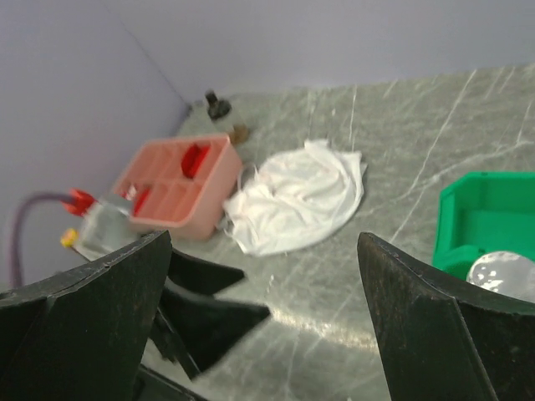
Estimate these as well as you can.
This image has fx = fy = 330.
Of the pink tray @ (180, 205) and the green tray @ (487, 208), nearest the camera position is the green tray.
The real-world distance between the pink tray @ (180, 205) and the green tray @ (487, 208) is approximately 54.7 centimetres.
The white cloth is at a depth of 61.4 centimetres.
